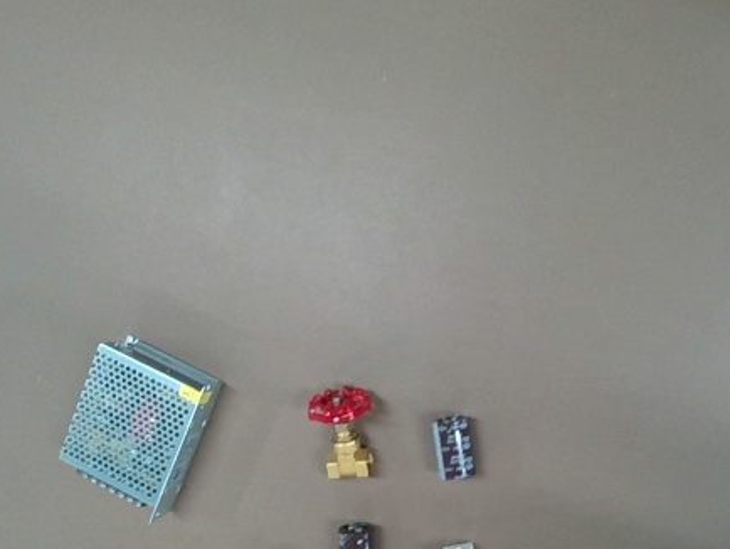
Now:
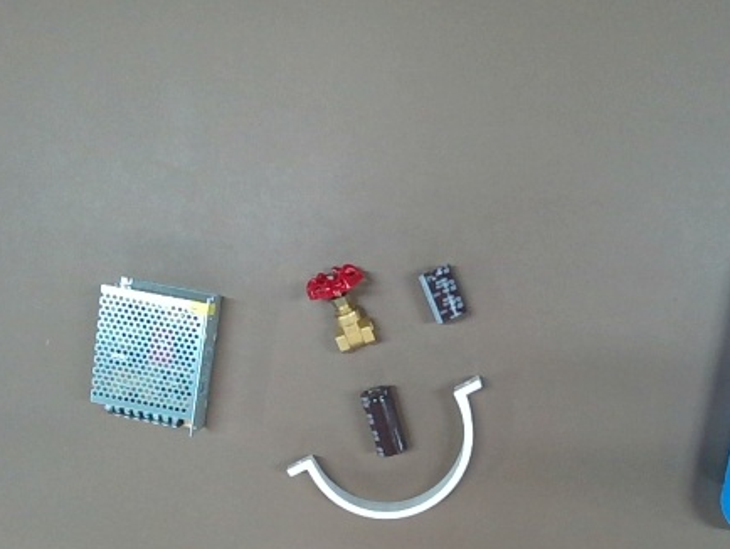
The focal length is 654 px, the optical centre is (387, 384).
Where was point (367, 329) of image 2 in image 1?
[363, 462]
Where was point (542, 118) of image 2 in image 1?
[612, 286]
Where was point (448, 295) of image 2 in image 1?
[459, 453]
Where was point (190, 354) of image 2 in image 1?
[175, 436]
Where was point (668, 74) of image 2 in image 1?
out of view
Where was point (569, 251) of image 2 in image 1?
[607, 436]
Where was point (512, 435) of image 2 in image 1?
out of view
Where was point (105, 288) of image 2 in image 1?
[102, 347]
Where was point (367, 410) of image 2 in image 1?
[342, 548]
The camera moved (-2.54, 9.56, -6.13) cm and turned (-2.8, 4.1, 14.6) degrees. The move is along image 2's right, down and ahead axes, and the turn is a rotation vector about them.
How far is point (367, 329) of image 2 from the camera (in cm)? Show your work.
Match in image 1: (363, 462)
Lens distortion: small
With the camera's turn undone = (363, 462) rotated by (2.8, -4.1, -14.6) degrees = (333, 440)
Parallax in y = 440 - 329 = 111 px
Pixels from centre = 440 - 384 = 56 px
Depth = (focal length * move down - pixels from centre * move ahead) / parallax = (654 * 9.56 - 56 * (-6.13)) / 111 = (6252.24 - (-343.28)) / 111 = 6595.52 / 111 = 59.4 cm
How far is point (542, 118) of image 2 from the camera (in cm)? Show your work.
Match in image 1: (612, 286)
Lens distortion: small
With the camera's turn undone = (612, 286) rotated by (2.8, -4.1, -14.6) degrees = (528, 208)
Parallax in y = 208 - 118 = 90 px
Pixels from centre = 208 - 384 = -176 px
Depth = (focal length * move down - pixels from centre * move ahead) / parallax = (654 * 9.56 - (-176) * (-6.13)) / 90 = (6252.24 - 1078.88) / 90 = 5173.36 / 90 = 57.5 cm
